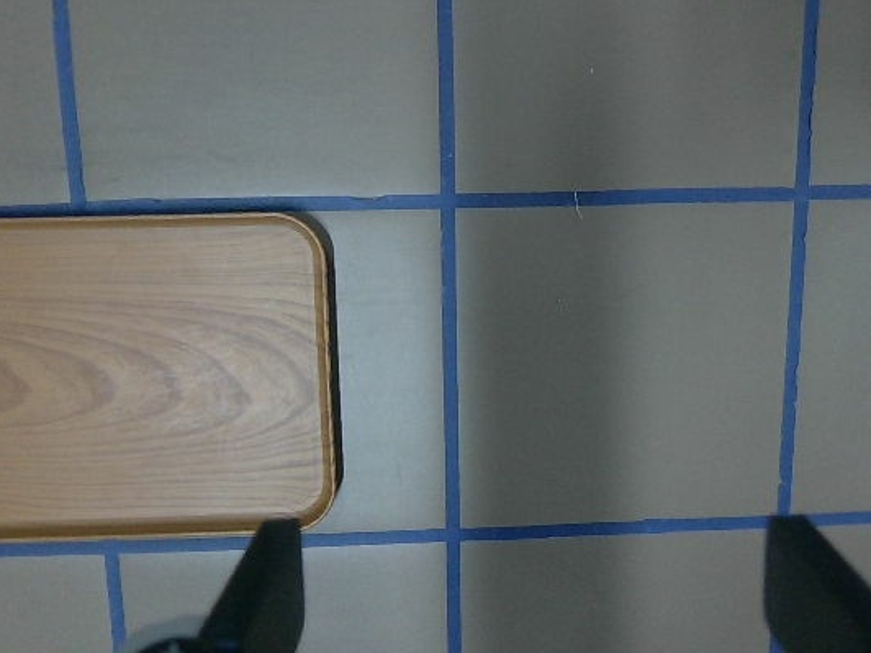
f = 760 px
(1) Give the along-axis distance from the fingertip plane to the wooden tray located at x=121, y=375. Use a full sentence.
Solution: For the fingertips to be even with the wooden tray located at x=121, y=375, the arm must advance 35.2 cm.
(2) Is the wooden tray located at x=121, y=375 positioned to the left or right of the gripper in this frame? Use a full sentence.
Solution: Relative to the gripper, the wooden tray located at x=121, y=375 is on the left.
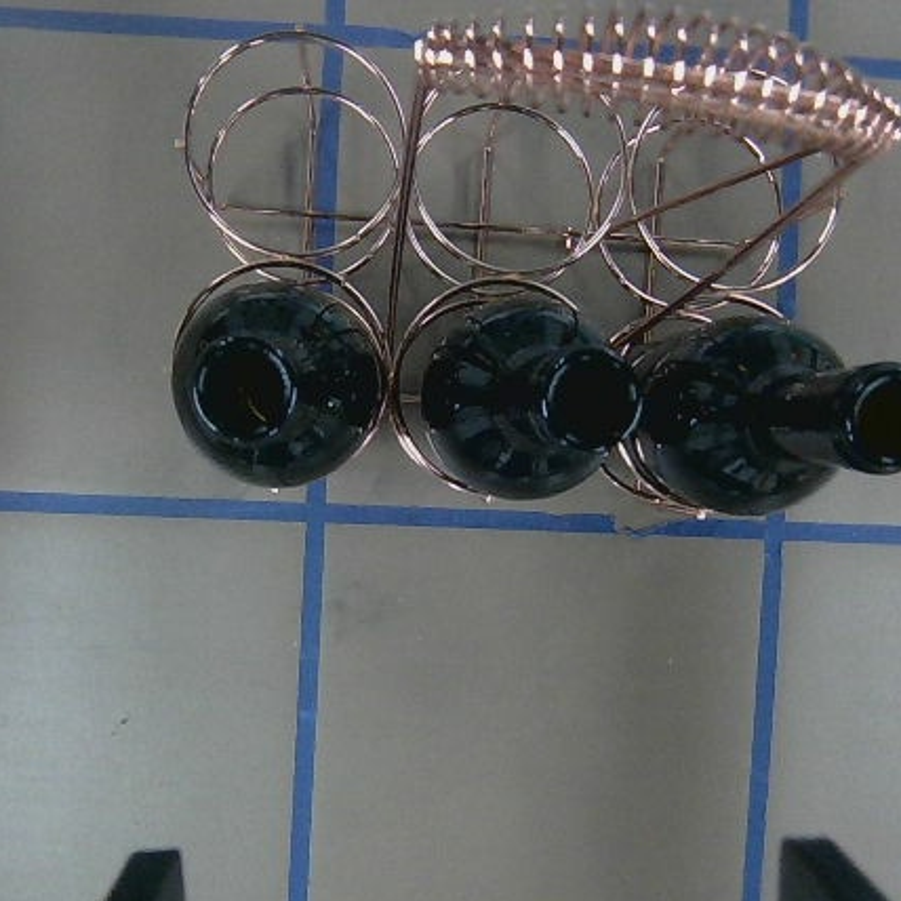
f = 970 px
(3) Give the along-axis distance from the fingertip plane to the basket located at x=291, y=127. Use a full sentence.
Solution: For the fingertips to be even with the basket located at x=291, y=127, the arm must advance 34.9 cm.
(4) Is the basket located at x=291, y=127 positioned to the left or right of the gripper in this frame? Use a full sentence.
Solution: Relative to the gripper, the basket located at x=291, y=127 is on the left.
